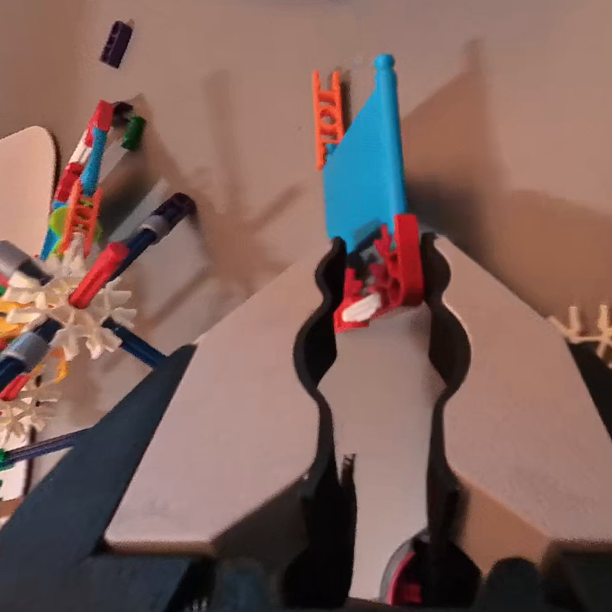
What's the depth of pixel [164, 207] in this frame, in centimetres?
About 23 centimetres from the camera.
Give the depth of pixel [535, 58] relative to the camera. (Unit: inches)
Roughly 6 inches.
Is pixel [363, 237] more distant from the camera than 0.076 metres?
yes
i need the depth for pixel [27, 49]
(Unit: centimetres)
36 centimetres, roughly.
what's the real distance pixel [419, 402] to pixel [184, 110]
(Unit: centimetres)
roughly 18 centimetres
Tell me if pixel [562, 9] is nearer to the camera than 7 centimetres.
no
